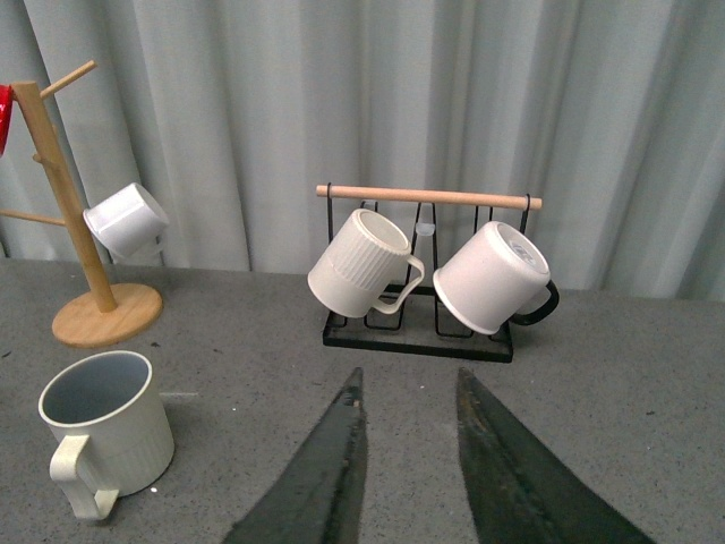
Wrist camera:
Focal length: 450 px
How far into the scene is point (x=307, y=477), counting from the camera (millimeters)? 67
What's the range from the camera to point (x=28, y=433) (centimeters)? 43.4
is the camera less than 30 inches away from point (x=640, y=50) yes
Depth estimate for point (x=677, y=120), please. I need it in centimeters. 56.0
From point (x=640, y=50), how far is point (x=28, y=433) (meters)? 0.762
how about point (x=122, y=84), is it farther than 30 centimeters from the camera yes
